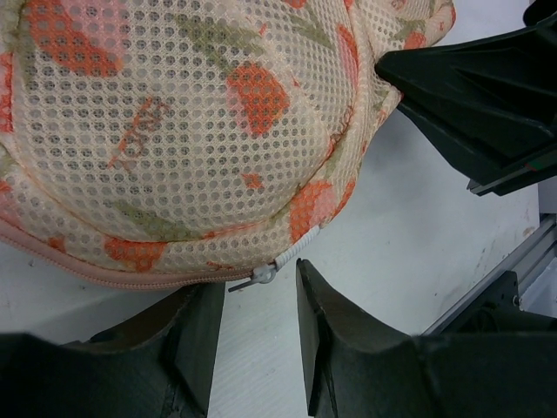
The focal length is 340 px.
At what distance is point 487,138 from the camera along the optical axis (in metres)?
0.161

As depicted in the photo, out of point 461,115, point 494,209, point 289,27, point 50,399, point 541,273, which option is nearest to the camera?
point 50,399

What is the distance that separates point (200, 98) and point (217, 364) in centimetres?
13.9

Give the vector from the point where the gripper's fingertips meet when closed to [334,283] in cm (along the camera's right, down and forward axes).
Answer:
(4.2, 2.4, 8.2)

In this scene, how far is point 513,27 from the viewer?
0.419 m

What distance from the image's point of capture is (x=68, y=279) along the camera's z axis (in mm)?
135

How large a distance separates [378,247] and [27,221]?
0.223 m

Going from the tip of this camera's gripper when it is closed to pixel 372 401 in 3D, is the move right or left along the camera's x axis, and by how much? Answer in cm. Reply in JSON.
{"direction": "right", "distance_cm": 2.2}

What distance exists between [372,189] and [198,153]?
0.588 ft

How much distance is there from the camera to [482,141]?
0.540ft

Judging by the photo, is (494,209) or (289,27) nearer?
(289,27)

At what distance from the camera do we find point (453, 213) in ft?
1.090

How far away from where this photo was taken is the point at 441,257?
1.048ft

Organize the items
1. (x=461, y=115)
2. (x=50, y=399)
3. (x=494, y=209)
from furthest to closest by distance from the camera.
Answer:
(x=494, y=209), (x=461, y=115), (x=50, y=399)

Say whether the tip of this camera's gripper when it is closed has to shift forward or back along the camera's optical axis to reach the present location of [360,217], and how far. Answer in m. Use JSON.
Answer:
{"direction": "forward", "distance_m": 0.097}

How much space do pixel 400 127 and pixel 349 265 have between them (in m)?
0.122

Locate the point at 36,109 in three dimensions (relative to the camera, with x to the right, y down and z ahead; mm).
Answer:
(-60, -25, 82)

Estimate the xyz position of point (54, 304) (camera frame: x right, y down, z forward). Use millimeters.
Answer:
(-90, 36, 132)

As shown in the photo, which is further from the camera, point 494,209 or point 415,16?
point 494,209

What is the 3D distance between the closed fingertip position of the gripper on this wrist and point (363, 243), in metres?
0.120

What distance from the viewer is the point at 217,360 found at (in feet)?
0.581

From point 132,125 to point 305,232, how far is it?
0.065 m

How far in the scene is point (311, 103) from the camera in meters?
0.117

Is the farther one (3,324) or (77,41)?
(3,324)

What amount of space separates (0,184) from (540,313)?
2.035 ft

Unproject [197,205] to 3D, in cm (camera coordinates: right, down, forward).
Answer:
(-2.6, -0.2, 10.1)

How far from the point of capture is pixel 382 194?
0.261 m
